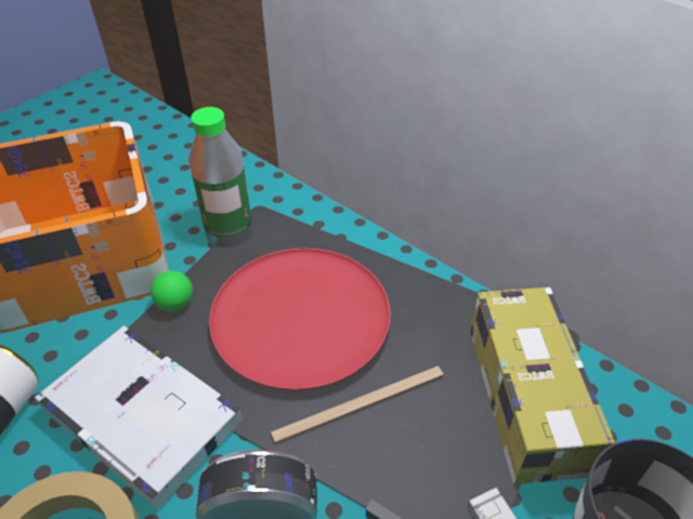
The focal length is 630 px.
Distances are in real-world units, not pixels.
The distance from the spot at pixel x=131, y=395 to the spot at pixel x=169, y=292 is 0.107 metres.
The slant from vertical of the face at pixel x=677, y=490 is 5°.
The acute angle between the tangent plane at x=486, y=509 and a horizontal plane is 0°.
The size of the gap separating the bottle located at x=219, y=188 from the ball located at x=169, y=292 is 0.068 metres.
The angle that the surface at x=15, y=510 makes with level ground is 0°.
